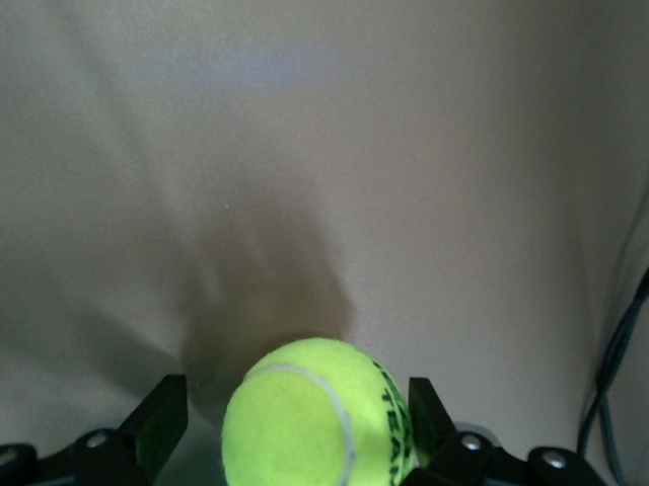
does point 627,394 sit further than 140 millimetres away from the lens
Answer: Yep
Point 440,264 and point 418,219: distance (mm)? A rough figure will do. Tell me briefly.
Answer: The segment joining point 440,264 and point 418,219 has a length of 27 millimetres.
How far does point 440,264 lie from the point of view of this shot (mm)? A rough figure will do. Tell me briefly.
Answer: From the lens, point 440,264 is about 185 millimetres away.
